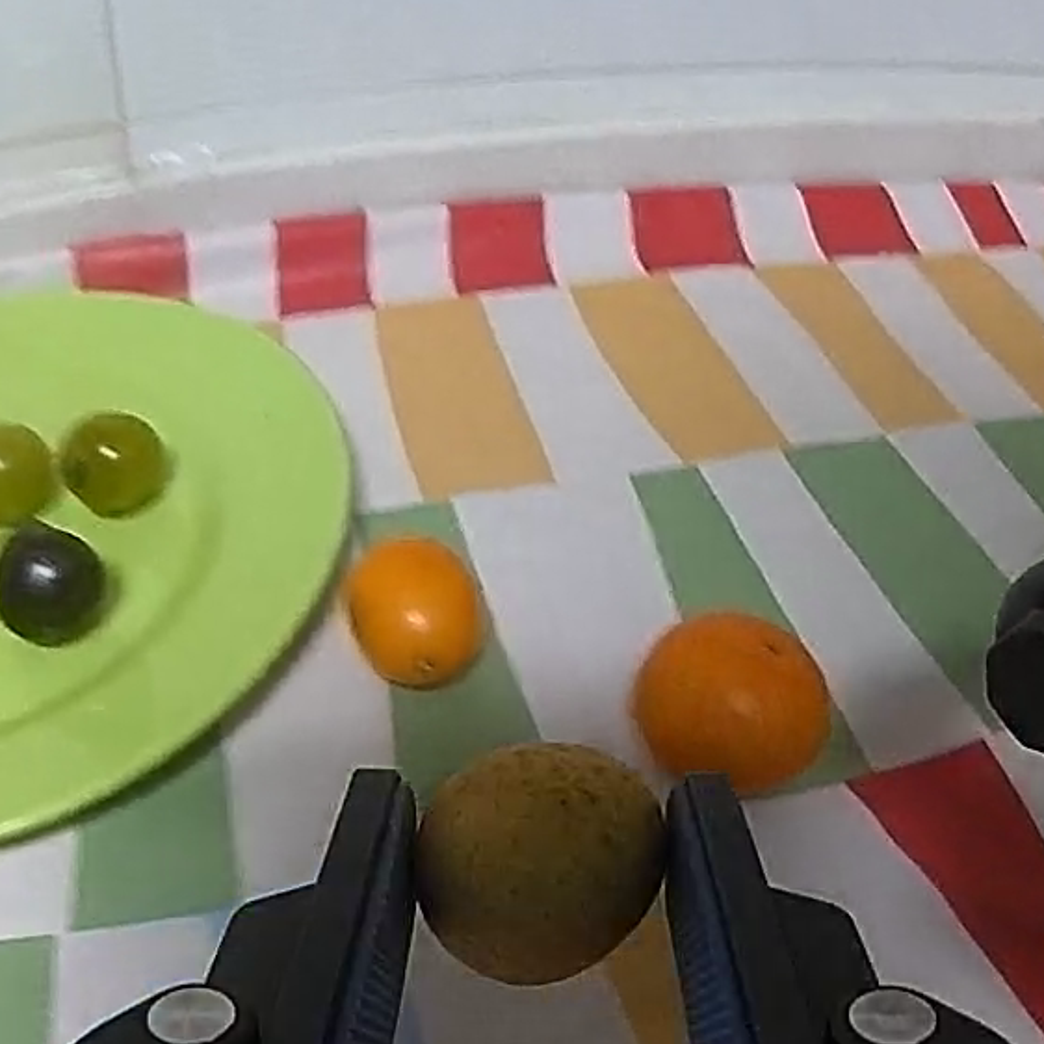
If the image were flipped left-to-right, on which side of the smaller orange at x=413, y=599 would the large orange at x=732, y=691 be, right or left?
Options: right | left
left
Does moving the small yellow-brown fruit at x=547, y=842 a short way to the left in the image take it farther from the large orange at x=732, y=691?
Options: no | yes
yes
Which of the smaller orange at x=413, y=599 or the small yellow-brown fruit at x=547, y=842 could the wrist camera touch with a shorter straight move?
Options: the smaller orange | the small yellow-brown fruit
the small yellow-brown fruit
Were the two exactly the same model, which would appear tinier in this gripper's view, the large orange at x=732, y=691 or the small yellow-brown fruit at x=547, y=842?
Options: the small yellow-brown fruit | the large orange
the large orange
